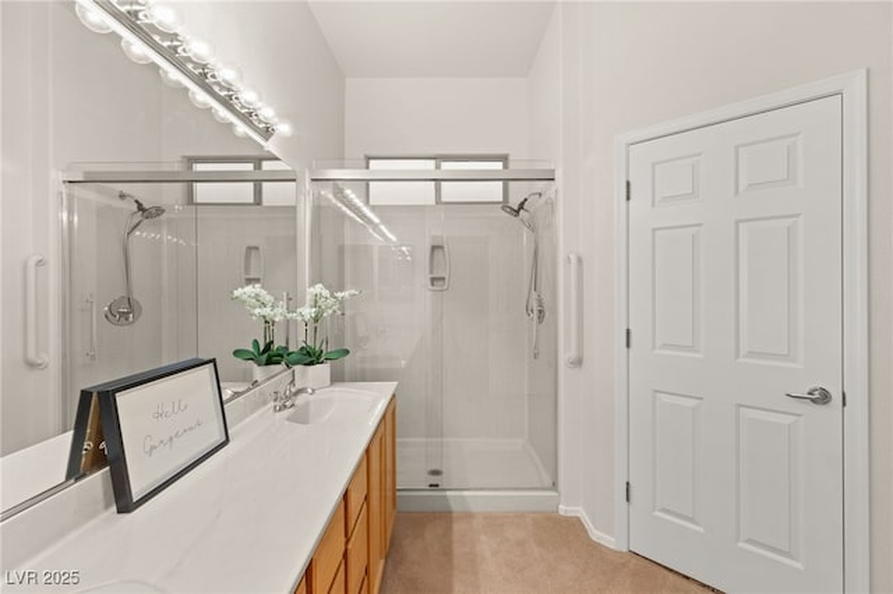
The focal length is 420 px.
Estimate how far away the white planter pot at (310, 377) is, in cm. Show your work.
Edge pixels: (294, 376), (331, 376)
Actual size ≈ 19.1 cm
Size in the image = 331 - 294 = 37 px
Distance from the camera = focal length * actual size / size in the image = 420 * 19.1 / 37 = 216.8 cm
